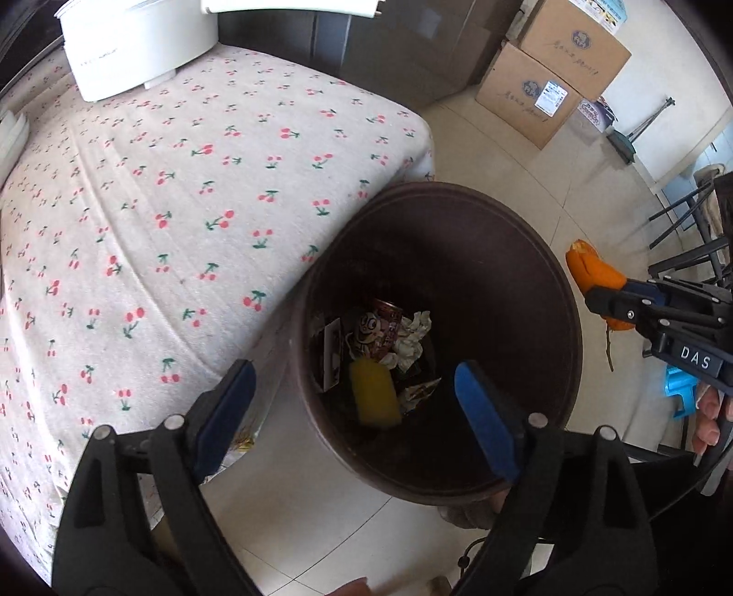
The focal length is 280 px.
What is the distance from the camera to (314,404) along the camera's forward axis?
0.15 meters

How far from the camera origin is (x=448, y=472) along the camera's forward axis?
7.40 inches

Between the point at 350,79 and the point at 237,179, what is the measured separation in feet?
1.15

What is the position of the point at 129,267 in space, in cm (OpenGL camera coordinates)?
(-13.1, 1.2, -12.5)

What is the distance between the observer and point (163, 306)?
12.2 cm

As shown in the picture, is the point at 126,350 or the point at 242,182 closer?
the point at 126,350

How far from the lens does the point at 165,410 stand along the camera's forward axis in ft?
0.35

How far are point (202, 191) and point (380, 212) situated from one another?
13.3 centimetres

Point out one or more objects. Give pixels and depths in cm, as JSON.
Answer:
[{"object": "flat carton", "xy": [330, 360], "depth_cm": 37.2}, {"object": "cherry-print cloth", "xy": [183, 206], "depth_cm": 14.7}, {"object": "dark brown trash bin", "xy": [526, 256], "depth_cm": 24.3}, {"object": "orange peel", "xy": [588, 271], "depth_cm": 14.4}, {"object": "pale tiled floor", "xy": [499, 151], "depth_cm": 71.6}, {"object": "yellow sponge", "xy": [374, 398], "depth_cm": 35.8}]

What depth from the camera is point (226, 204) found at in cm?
15.2

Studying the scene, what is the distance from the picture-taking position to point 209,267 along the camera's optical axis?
134 millimetres

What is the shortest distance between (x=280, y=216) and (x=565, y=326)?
26.7 centimetres

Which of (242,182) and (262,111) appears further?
(262,111)

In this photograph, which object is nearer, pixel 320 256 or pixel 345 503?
pixel 320 256

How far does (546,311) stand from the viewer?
0.791ft

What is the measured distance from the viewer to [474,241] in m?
0.27

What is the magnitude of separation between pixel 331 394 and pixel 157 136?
0.37 meters

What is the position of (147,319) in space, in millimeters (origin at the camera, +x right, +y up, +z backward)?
(-108, -16, -117)
